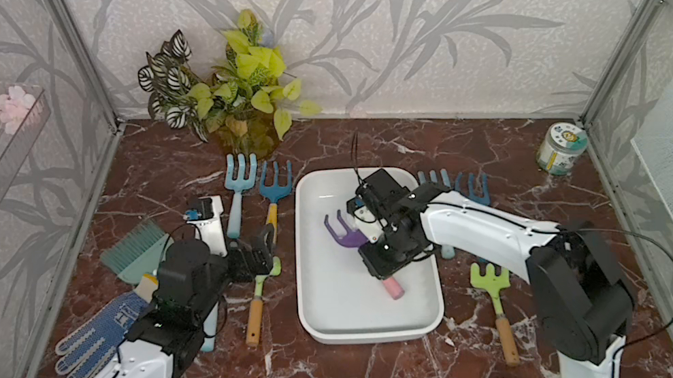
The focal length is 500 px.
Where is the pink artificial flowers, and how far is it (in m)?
(9, 111), 0.781 m
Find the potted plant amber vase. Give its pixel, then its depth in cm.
(241, 101), 102.2 cm
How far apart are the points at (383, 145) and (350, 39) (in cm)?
25.8
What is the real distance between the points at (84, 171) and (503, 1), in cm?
100.3
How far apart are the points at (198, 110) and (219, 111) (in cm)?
4.7
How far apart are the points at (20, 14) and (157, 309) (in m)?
0.636
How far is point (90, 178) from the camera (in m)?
1.173
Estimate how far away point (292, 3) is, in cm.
103.5
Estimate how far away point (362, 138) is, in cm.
119.2
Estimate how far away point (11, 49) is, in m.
0.896
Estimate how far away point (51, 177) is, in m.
1.025
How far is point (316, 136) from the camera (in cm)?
119.7
